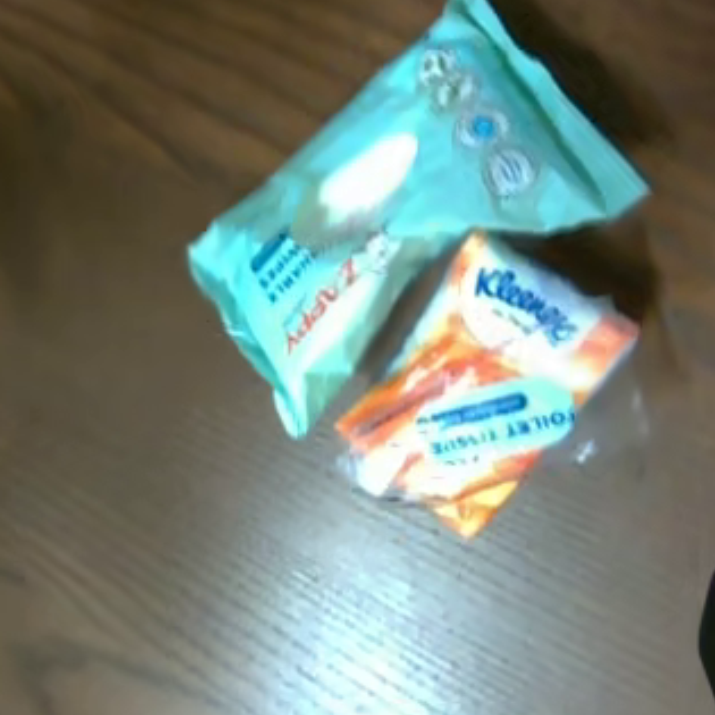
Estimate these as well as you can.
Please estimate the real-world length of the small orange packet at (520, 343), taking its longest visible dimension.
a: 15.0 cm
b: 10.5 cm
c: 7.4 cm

c

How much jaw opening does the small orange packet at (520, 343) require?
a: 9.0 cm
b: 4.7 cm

b

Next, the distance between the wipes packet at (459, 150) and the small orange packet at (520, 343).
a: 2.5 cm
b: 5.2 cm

b

